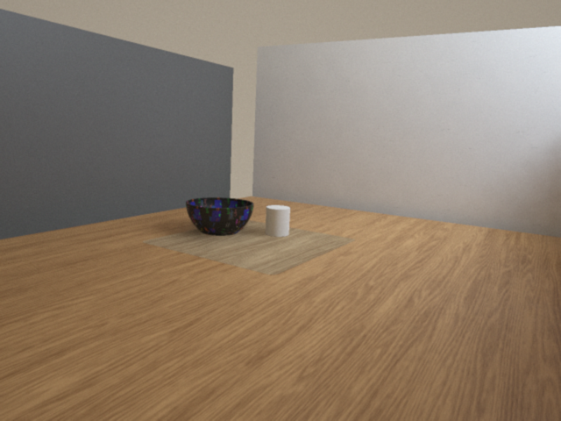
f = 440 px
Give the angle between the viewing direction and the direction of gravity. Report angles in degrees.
80°
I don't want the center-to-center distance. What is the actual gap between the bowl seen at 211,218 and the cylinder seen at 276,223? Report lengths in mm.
30 mm
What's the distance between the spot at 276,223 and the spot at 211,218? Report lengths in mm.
152 mm
